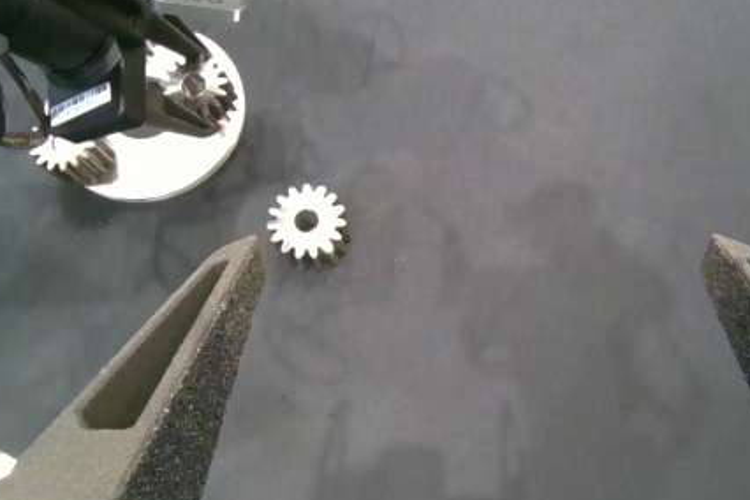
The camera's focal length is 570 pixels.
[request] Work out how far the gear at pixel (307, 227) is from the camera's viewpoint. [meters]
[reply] Estimated at 0.386 meters.
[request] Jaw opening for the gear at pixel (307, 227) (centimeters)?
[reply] About 4.7 centimeters across.
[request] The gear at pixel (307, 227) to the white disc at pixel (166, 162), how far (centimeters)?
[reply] They're about 10.8 centimeters apart.
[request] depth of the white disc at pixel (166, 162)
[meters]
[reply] The camera is 0.391 meters from the white disc at pixel (166, 162).
